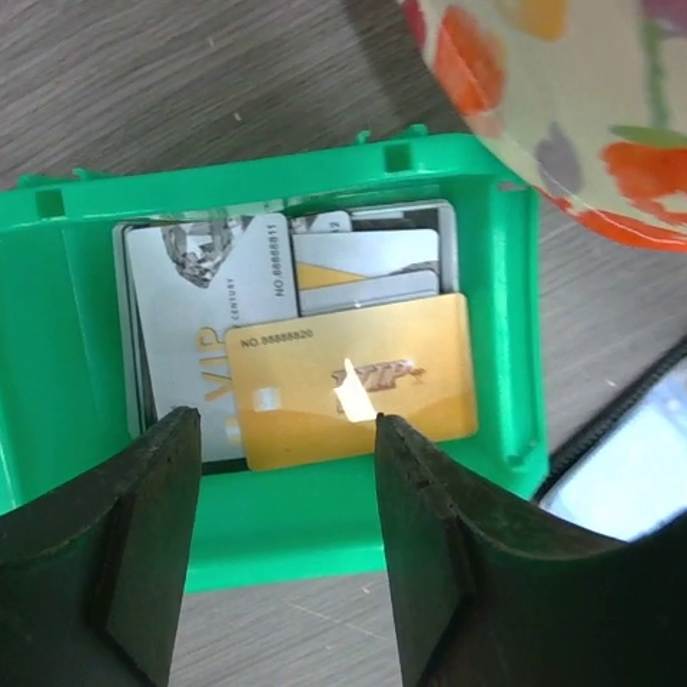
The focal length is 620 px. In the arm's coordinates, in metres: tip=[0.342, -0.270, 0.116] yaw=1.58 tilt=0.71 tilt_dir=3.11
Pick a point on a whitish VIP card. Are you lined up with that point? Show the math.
Whitish VIP card: at (352, 256)
Where the gripper would land, going straight down: (282, 365)
Gap right in the image ≈ 0.024 m
Gap up in the image ≈ 0.038 m
Image right, in the arm's axes = (cos(yaw), sin(yaw)) = (cos(1.58), sin(1.58)) = (-0.009, 1.000)
Image up, in the arm's axes = (-sin(yaw), cos(yaw)) = (-1.000, -0.009)
Move = gap right × image right + gap up × image up = 0.024 × (-0.009, 1.000) + 0.038 × (-1.000, -0.009) = (-0.038, 0.024) m
Target = tip + move = (0.342, -0.270) + (-0.038, 0.024) = (0.304, -0.246) m
Length of the move = √((-0.038)² + 0.024²) = 0.045 m
Lined up (within 0.02 m)? 0.045 ≥ 0.02, so no
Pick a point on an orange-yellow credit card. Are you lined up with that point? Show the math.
Orange-yellow credit card: at (344, 365)
Where the gripper would land, going straight down: (282, 365)
Gap right in the image ≈ 0.021 m
Gap up in the image ≈ 0.000 m
Image right, in the arm's axes = (cos(yaw), sin(yaw)) = (cos(1.58), sin(1.58)) = (-0.009, 1.000)
Image up, in the arm's axes = (-sin(yaw), cos(yaw)) = (-1.000, -0.009)
Move = gap right × image right + gap up × image up = 0.021 × (-0.009, 1.000) + 0.000 × (-1.000, -0.009) = (0.000, 0.021) m
Target = tip + move = (0.342, -0.270) + (0.000, 0.021) = (0.342, -0.249) m
Length of the move = √(0.000² + 0.021²) = 0.021 m
Lined up (within 0.02 m)? 0.021 ≥ 0.02, so no
